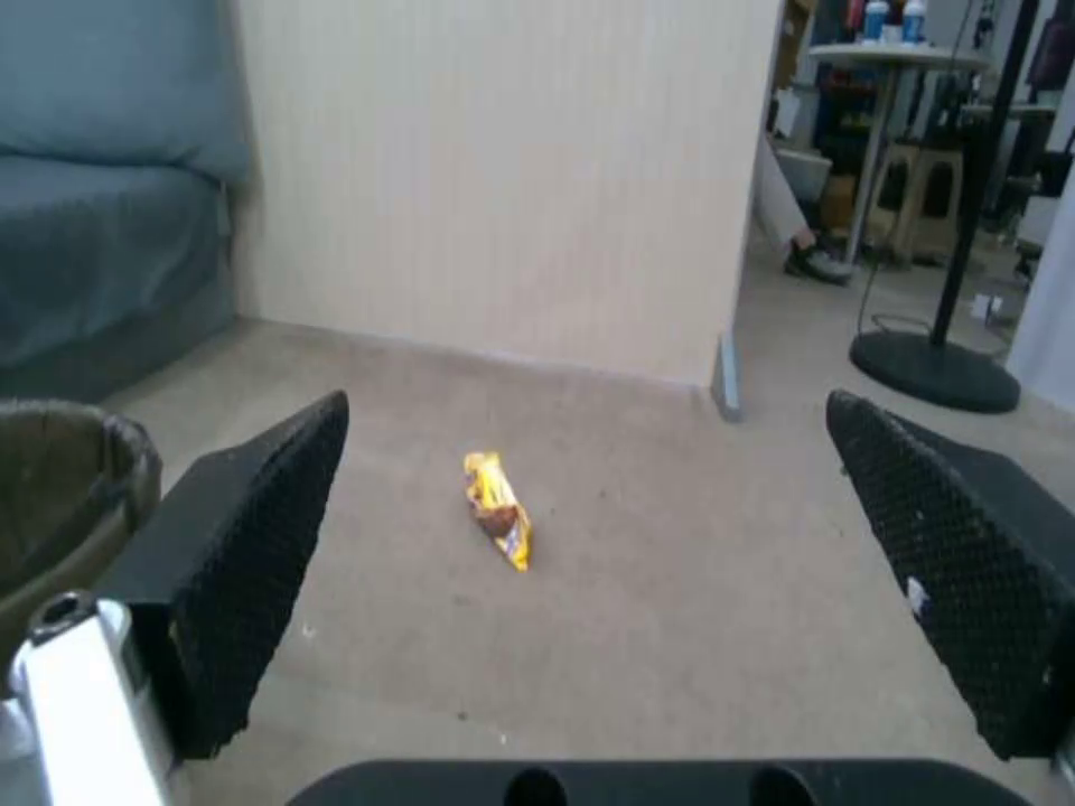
How wide is the yellow snack wrapper at (x=502, y=516) from the gripper's point of view?
64 millimetres
Compute the real length of the yellow snack wrapper at (x=502, y=516).
192 millimetres
